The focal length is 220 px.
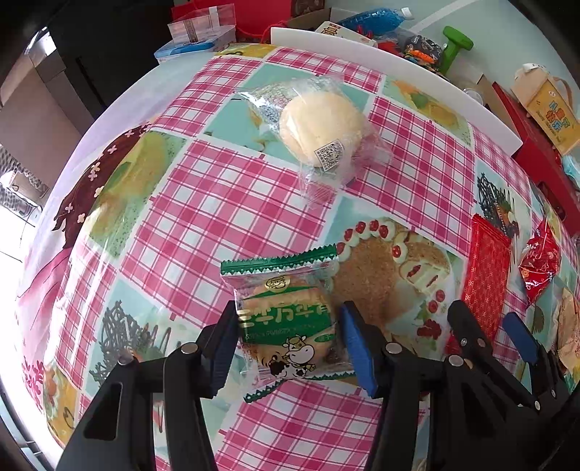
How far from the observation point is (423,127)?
6.49 inches

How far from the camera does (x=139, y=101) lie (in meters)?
0.184

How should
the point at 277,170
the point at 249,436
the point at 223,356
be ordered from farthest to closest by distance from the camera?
1. the point at 277,170
2. the point at 249,436
3. the point at 223,356

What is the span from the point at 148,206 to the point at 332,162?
137 mm

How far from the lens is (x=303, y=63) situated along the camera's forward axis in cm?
17.8

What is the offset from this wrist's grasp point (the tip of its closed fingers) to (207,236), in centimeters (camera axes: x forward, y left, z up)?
(0.9, 5.3, 4.3)

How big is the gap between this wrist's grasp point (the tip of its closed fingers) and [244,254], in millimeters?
42

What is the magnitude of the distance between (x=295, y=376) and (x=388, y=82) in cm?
28.1

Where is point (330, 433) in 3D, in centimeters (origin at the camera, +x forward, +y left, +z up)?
(10.5, -2.7, -11.8)

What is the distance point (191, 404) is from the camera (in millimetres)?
48

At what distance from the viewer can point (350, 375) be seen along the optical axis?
0.334 feet

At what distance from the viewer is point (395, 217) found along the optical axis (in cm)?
14.7

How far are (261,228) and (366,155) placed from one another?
101 mm

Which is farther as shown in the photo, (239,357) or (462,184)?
(462,184)

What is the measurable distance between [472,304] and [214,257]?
19.2 centimetres

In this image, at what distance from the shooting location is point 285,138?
131 mm

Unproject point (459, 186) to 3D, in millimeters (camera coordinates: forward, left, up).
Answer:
(155, -158, 58)

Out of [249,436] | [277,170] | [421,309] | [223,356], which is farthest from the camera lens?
[277,170]

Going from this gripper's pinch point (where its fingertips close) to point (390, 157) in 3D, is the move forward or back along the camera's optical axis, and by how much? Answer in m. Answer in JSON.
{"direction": "forward", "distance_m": 0.029}

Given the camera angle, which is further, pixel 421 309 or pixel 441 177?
pixel 441 177

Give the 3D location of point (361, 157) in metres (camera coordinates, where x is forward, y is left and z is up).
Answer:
(0.154, -0.055, 0.071)

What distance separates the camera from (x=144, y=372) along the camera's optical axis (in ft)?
0.206

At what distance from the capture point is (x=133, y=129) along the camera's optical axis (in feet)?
0.550

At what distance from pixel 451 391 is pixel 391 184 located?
14.6cm

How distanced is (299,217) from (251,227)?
3.2cm

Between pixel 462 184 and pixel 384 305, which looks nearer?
pixel 384 305

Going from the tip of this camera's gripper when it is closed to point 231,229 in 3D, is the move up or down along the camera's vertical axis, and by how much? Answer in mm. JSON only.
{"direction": "up", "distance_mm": 48}
